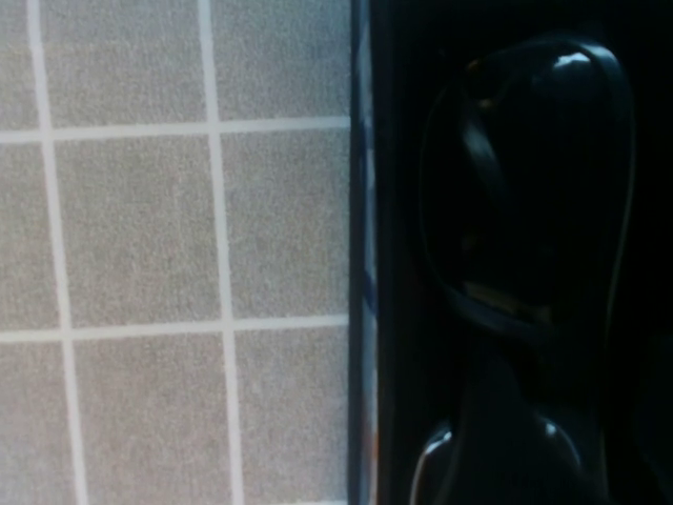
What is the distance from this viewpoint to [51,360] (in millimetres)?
158

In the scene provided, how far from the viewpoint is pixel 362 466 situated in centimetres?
16.0

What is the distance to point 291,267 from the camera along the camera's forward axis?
155 mm

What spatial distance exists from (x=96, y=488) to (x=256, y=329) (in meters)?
0.06

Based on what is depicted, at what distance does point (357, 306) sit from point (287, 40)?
6.5cm

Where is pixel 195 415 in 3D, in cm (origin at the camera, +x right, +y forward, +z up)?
(-3.3, 15.9, -3.9)

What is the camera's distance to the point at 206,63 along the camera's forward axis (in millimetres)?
149

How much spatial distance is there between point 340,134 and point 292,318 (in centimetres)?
4.6

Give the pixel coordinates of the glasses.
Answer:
(527, 201)

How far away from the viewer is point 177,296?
15.6cm

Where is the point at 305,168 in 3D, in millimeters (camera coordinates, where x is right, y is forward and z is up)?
(-5, 152, 22)

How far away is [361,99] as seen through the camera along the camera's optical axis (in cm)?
14.8

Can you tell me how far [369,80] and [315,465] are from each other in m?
0.10

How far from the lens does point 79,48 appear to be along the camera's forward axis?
0.15 meters

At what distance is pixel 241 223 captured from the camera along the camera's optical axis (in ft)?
0.50
